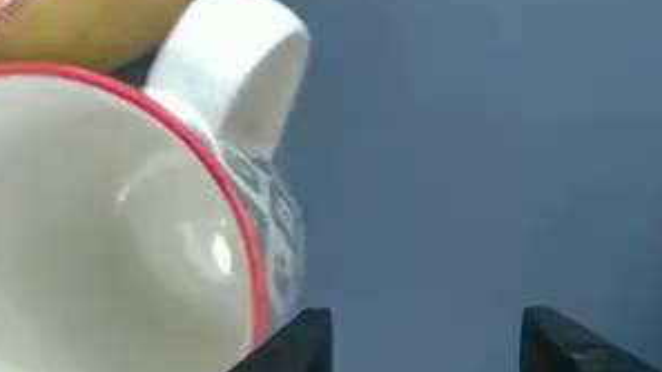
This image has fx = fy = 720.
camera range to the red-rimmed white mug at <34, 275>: 0.185 m.
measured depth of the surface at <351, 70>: 0.229 m.
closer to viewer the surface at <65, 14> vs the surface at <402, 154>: The surface at <65, 14>.
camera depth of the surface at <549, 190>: 0.223 m.
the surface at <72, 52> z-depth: 0.163 m.
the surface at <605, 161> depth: 0.220 m.
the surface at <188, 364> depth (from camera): 0.229 m.
